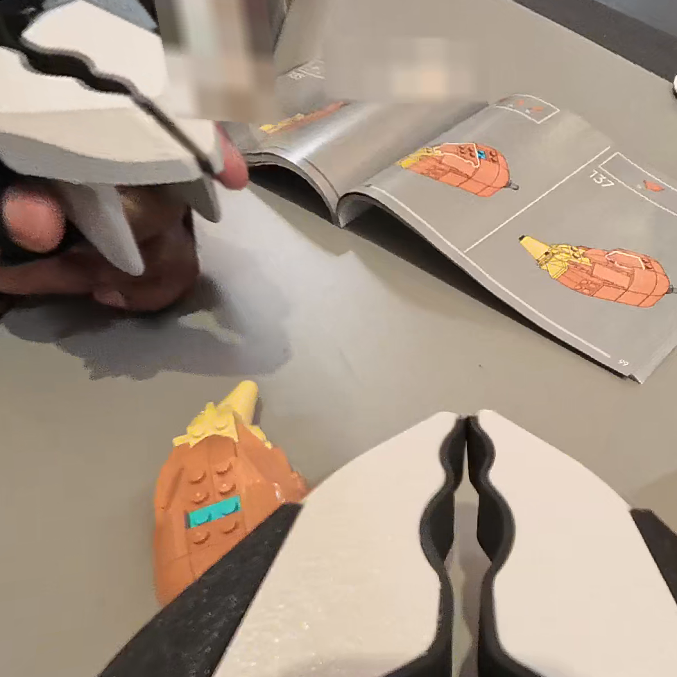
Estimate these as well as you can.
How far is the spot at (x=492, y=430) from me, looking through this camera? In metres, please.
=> 0.112m
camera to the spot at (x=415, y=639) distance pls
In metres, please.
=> 0.066m
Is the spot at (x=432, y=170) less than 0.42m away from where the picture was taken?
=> yes
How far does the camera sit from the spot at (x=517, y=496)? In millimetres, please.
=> 90mm
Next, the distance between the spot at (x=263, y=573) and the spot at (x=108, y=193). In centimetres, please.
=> 14.9cm
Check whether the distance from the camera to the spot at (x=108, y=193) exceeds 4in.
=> yes
